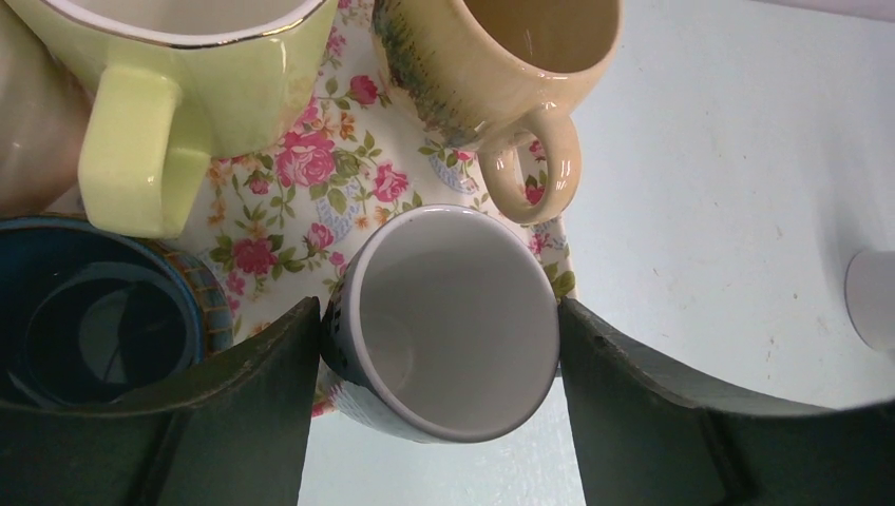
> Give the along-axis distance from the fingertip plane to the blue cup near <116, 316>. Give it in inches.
0.5 inches
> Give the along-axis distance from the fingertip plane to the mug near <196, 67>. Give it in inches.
0.8 inches
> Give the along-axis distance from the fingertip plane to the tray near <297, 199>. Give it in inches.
2.9 inches
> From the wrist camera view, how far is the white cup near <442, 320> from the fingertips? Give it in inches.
0.6 inches
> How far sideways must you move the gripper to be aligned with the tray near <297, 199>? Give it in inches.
2.7 inches left
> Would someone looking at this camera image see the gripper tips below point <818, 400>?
no
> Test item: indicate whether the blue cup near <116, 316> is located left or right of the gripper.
left
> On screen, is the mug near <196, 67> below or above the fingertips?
above
